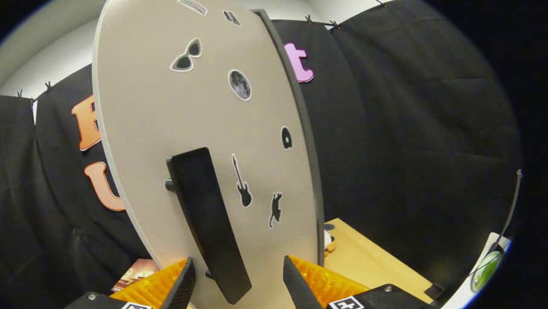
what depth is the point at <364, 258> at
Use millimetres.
Depth: 620 millimeters.

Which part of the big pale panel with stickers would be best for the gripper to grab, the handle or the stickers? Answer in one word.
Handle

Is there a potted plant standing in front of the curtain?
No, there is no potted plant in front of the curtain.

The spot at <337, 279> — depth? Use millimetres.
98 millimeters.

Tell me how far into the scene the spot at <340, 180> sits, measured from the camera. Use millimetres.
The camera is 1033 millimeters from the spot at <340, 180>.

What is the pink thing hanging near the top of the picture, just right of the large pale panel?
It is a pink letter "t" hanging against the black curtain.

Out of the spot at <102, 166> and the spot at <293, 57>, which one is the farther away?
Probably the spot at <293, 57>.

